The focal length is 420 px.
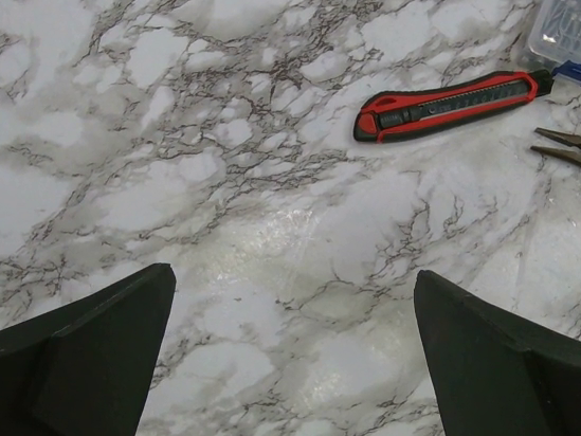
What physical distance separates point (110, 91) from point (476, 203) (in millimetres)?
323

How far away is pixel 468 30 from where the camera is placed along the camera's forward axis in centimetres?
33.8

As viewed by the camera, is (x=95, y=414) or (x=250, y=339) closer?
(x=95, y=414)

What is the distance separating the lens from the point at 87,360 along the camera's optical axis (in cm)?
9.4

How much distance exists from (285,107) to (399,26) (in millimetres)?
116

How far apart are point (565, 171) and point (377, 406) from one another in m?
0.25

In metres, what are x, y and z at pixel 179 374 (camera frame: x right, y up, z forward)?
(-0.094, -0.132, 0.348)

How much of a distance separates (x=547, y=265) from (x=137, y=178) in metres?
0.35

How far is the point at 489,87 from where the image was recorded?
318 millimetres

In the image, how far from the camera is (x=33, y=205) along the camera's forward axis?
36.5 centimetres

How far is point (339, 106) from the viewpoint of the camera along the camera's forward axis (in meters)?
0.34

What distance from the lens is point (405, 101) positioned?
12.70 inches

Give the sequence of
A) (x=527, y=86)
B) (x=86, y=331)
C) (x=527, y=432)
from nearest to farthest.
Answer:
1. (x=527, y=432)
2. (x=86, y=331)
3. (x=527, y=86)

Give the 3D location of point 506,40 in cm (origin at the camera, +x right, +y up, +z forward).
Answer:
(17.8, 14.6, 33.5)

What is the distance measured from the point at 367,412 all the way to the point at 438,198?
0.609ft

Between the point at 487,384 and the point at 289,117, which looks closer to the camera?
the point at 487,384

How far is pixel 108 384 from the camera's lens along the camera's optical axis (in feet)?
0.34

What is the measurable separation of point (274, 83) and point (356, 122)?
0.255 feet

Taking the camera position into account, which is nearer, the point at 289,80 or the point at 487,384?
the point at 487,384

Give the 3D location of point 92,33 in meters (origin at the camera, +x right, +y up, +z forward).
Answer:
(-0.171, 0.159, 0.366)

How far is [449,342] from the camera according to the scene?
10.8 centimetres

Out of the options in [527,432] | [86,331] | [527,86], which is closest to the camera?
[527,432]

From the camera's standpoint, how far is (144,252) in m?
0.35
